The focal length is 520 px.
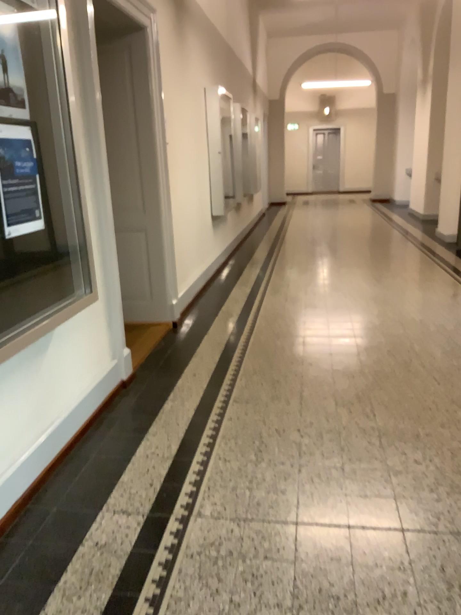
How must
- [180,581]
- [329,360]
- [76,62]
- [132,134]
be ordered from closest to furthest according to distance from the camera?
[180,581] → [76,62] → [329,360] → [132,134]

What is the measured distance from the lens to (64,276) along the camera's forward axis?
2430 mm

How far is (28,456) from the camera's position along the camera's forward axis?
2.22 metres

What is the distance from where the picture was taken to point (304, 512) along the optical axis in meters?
2.08

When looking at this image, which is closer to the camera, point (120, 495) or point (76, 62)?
point (120, 495)

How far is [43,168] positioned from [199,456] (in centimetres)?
152

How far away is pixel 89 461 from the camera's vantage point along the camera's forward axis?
2.49 m

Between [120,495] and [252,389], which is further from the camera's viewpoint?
[252,389]

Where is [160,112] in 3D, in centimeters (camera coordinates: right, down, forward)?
(-57, -156, 420)

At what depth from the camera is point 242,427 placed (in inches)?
109

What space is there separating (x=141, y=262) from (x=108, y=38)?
1.71 meters

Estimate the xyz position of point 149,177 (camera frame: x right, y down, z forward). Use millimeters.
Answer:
(-670, -1037, 4191)

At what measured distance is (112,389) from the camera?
3.18m

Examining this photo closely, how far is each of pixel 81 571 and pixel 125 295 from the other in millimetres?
2832

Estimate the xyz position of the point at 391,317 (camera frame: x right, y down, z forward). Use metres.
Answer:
(1.40, 0.10, 4.52)

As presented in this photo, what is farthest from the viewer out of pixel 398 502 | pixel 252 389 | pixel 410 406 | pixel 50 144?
pixel 252 389

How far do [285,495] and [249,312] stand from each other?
9.05 feet

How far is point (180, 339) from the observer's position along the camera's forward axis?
4.24m

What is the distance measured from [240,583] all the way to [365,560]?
0.45 m

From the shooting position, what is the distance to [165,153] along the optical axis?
4285mm

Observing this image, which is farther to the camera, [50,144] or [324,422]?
[324,422]

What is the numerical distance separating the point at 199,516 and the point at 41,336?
100 centimetres

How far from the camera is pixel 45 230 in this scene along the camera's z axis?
228 centimetres
